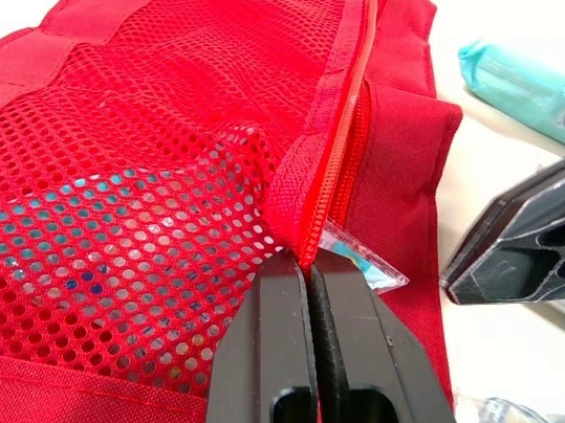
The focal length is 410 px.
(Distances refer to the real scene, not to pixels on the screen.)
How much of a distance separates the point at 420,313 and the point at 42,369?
10.5 cm

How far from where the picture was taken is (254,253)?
0.350 feet

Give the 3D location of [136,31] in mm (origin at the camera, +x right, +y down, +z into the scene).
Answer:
(-61, -75, 170)

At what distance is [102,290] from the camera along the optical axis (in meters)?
0.095

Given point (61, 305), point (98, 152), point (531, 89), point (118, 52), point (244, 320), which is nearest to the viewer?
point (244, 320)

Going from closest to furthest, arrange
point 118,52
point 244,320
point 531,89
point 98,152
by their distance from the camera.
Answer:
point 244,320
point 98,152
point 118,52
point 531,89

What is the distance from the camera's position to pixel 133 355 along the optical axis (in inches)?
3.47

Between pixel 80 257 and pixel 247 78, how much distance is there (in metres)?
0.092

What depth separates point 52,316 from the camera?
0.089m

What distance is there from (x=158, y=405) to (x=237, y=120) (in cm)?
8.8

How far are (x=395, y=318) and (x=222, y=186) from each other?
66 millimetres

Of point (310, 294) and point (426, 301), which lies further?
point (426, 301)

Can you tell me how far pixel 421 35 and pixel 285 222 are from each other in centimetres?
18.7

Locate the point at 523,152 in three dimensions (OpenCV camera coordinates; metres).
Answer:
(0.120, -0.029, 0.209)

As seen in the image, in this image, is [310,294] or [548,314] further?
[548,314]

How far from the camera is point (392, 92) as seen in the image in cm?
17.1

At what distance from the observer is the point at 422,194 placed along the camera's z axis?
0.158m

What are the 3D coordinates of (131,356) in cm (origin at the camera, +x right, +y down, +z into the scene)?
(-3.3, 3.2, 8.8)

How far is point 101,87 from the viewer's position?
14.1 centimetres

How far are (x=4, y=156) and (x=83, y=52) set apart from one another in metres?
0.061

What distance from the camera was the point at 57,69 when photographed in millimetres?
143

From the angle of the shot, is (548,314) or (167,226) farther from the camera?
(548,314)

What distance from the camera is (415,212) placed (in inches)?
6.00
